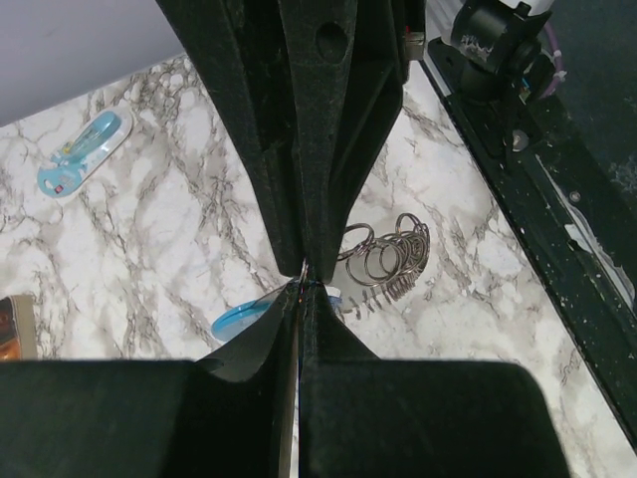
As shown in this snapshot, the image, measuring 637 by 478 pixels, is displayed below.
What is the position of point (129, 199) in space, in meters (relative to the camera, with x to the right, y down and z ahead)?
(-0.270, -0.063, 0.545)

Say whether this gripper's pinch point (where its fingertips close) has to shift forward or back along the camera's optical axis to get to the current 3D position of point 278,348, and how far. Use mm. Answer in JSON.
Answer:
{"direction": "back", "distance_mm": 62}

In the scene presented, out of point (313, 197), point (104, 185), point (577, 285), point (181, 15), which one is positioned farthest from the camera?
point (104, 185)

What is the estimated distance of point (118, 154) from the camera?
0.57 m

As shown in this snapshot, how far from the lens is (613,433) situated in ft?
1.28

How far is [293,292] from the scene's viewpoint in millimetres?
132

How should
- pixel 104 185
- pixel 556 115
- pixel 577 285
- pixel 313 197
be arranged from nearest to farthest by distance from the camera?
pixel 313 197 < pixel 577 285 < pixel 556 115 < pixel 104 185

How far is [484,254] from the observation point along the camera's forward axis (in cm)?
45.9

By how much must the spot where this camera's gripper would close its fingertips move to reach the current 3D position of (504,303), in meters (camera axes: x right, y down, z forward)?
(0.213, 0.048, 0.291)

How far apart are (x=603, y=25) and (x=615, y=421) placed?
0.50 metres

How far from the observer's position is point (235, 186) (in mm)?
529

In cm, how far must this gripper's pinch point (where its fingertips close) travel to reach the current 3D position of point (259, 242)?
35.9

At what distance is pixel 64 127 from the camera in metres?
0.60

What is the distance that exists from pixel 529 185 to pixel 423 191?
128mm

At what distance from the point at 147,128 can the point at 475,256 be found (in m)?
0.49

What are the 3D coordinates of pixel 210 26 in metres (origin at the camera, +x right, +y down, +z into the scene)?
(-0.028, -0.055, 0.097)

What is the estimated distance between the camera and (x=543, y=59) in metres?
0.52

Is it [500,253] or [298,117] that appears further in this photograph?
[500,253]

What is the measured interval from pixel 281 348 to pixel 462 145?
18.93 inches

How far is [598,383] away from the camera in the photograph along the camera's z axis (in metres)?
0.41

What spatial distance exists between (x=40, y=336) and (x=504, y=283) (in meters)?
0.58

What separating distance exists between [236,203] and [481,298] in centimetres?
32.7

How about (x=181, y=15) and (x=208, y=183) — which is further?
(x=208, y=183)

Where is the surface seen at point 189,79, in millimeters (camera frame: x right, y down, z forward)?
(-203, -252, 593)

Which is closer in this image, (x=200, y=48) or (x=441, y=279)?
(x=200, y=48)

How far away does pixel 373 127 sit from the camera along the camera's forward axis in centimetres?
14.8

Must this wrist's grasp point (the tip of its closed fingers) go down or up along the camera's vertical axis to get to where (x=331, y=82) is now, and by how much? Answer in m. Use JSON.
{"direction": "up", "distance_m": 0.059}
